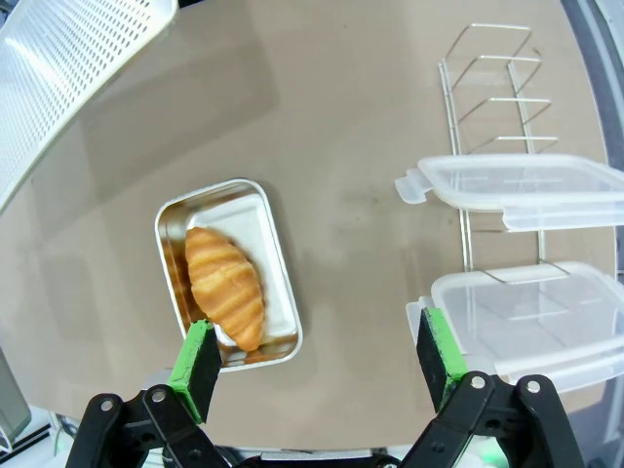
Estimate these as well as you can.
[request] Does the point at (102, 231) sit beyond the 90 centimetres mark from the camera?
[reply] no
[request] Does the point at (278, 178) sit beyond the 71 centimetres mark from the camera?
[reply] no
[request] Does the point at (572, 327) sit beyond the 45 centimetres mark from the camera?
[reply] no
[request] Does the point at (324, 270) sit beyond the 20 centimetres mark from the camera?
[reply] yes
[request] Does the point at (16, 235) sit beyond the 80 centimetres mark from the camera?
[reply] no
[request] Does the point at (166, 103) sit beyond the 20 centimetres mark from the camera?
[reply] yes
